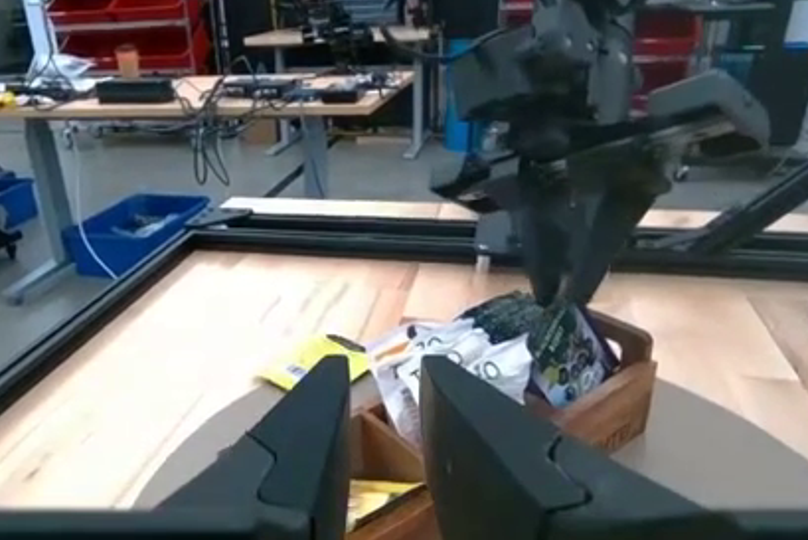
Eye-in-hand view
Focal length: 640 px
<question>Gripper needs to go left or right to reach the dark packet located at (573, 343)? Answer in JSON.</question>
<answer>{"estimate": "right"}</answer>
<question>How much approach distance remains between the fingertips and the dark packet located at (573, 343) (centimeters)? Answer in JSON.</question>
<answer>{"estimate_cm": 21.2}</answer>
